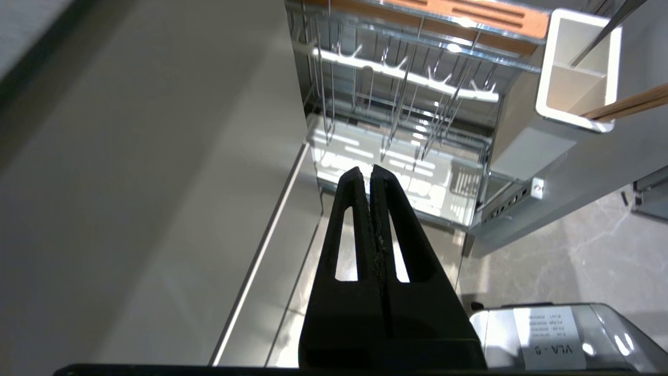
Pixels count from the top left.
Question: How far away does the spot at pixel x=222, y=262 sit from the point where this was shot?
Answer: 0.345 metres

Question: What's the depth of the spot at pixel x=620, y=303 in this frame?
Answer: 0.826 metres

Question: What depth would a depth sensor at the camera report for the spot at pixel x=102, y=86?
Answer: 0.156 metres

Question: Depth estimate for the spot at pixel x=201, y=114, please.
Answer: 0.238 metres

Question: Does the spot at pixel x=244, y=149 appear closer to the camera than the spot at pixel x=30, y=172 in this picture? Reply YES or NO.
Answer: NO

Question: What is the true 3D distance from the spot at pixel x=617, y=125 to the spot at pixel x=102, y=86?
Answer: 0.484 metres

